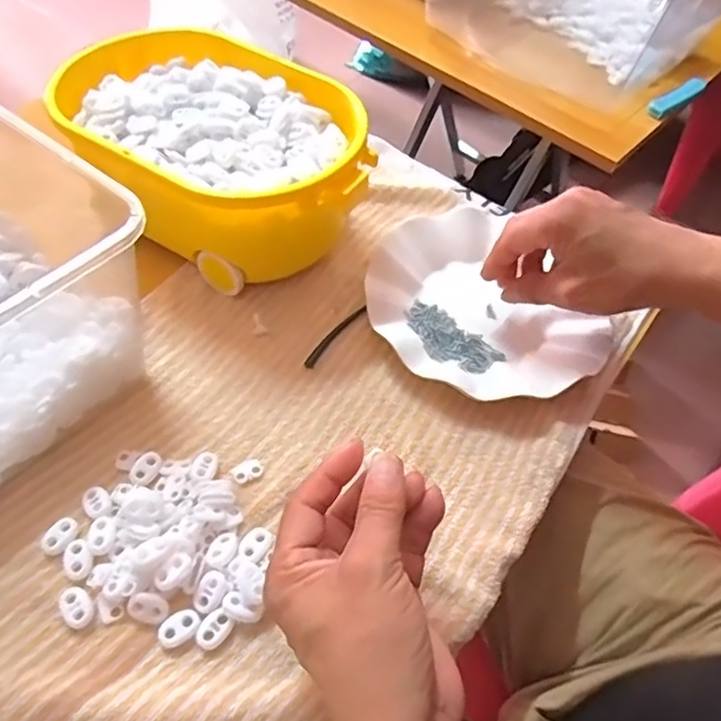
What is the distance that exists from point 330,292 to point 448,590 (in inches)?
9.47

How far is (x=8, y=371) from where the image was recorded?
37.0cm

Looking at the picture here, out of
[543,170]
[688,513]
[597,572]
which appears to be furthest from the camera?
[543,170]

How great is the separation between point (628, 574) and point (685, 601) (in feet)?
0.122

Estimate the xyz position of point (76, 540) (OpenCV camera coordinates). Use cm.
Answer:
(-16.3, 10.3, 34.7)

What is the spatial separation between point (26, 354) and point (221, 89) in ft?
0.802

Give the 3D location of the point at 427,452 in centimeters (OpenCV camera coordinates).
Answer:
(4.5, 6.1, 40.2)

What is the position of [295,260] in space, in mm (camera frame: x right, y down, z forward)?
(-50, -76, 459)

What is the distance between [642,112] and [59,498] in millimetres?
681

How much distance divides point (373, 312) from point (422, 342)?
0.043 metres

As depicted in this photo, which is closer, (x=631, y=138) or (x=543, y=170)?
(x=631, y=138)

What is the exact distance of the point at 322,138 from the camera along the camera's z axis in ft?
1.472

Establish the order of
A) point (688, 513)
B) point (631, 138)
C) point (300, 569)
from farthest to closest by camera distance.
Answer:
point (631, 138) > point (688, 513) > point (300, 569)

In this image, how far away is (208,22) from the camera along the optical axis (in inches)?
53.37

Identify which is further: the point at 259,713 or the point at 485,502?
the point at 485,502

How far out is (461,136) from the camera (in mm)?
1289

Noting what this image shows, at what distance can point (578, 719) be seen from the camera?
387 mm

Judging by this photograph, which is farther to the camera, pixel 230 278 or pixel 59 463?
pixel 230 278

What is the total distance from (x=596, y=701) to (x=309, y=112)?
458 millimetres

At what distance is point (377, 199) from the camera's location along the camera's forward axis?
54.8 cm

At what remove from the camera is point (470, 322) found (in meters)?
0.465

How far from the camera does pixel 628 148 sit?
63.5cm

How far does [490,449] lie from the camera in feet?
1.329
